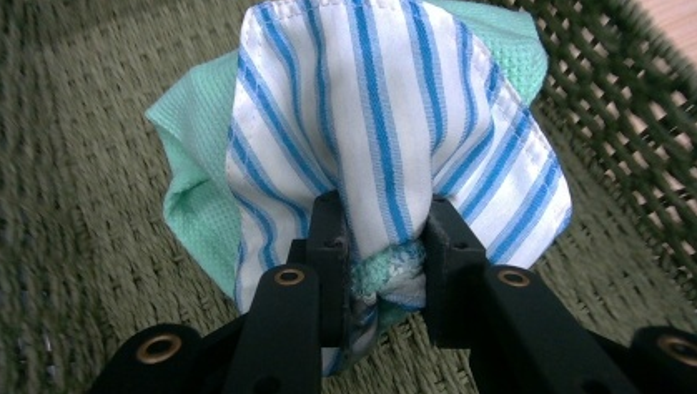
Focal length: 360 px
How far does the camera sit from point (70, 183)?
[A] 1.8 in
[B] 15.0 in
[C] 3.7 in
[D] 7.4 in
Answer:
[D] 7.4 in
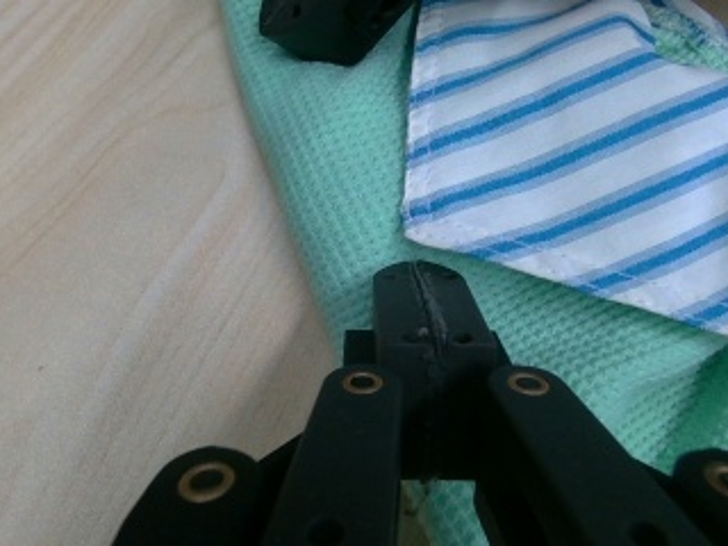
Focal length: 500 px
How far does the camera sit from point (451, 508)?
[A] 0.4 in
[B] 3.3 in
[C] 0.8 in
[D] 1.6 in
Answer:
[B] 3.3 in
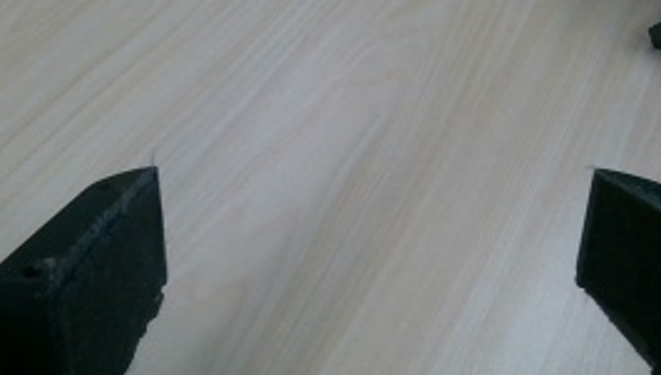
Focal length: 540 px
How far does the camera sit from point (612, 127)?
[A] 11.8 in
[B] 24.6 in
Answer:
[A] 11.8 in
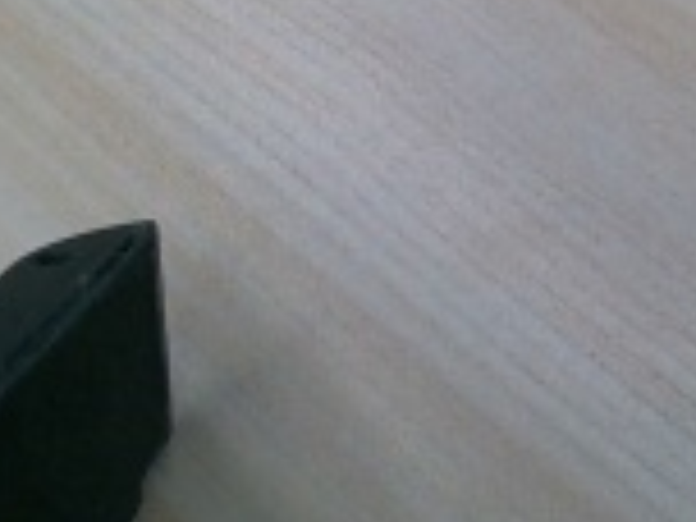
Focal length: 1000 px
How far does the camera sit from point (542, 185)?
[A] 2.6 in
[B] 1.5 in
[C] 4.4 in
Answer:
[C] 4.4 in
